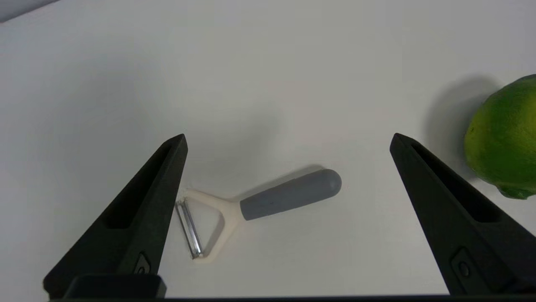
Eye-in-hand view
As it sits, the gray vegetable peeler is 2 cm tall.
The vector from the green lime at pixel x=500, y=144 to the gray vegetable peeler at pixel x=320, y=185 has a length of 13 cm.
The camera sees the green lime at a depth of 18 cm.
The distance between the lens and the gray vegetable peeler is 21 cm.
